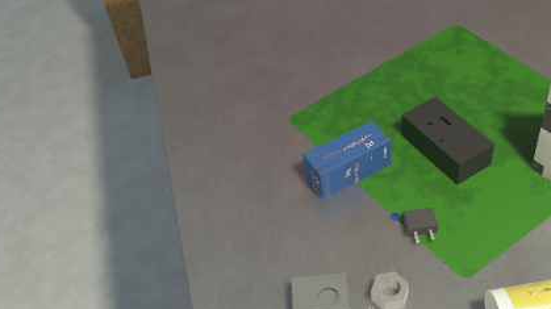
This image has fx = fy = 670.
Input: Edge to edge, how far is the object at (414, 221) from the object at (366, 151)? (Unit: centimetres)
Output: 8.5
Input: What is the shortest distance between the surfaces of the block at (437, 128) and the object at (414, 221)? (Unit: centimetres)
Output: 6.1
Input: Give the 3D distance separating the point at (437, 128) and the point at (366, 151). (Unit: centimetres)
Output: 10.9
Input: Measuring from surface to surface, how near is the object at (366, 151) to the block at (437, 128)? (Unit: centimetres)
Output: 4.5
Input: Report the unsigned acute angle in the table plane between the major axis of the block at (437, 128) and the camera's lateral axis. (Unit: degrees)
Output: 59
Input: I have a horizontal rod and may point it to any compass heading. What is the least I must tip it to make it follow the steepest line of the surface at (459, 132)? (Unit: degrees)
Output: 0
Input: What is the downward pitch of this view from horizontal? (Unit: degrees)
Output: 46
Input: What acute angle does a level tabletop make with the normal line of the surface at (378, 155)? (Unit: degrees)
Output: 1
